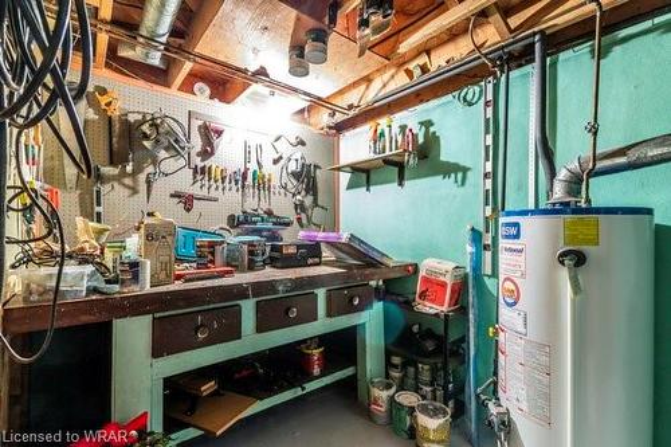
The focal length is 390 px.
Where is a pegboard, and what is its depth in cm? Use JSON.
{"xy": [160, 200], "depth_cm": 286.7}
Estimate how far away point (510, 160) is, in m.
2.42
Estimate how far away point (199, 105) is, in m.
3.08
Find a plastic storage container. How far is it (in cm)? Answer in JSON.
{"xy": [47, 282], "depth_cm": 159.4}
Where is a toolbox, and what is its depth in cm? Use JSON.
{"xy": [295, 254], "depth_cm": 256.9}
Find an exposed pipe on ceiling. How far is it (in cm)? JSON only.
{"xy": [214, 65], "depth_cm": 285.0}
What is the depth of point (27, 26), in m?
1.03
